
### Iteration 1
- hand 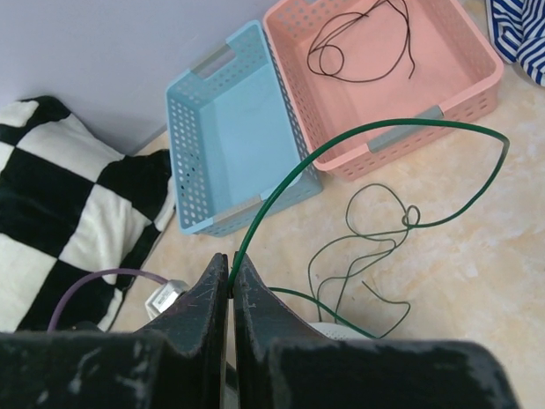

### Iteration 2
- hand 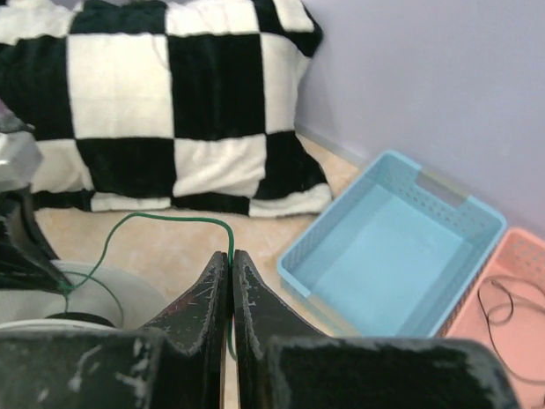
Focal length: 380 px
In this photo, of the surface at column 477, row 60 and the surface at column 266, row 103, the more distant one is the surface at column 266, row 103.
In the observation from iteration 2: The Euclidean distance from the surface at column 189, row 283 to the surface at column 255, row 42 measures 38.7cm.
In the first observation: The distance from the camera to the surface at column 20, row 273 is 59.9cm.
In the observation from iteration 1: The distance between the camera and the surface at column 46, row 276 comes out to 61.5cm.
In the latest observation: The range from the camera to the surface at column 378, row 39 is 58.4cm.
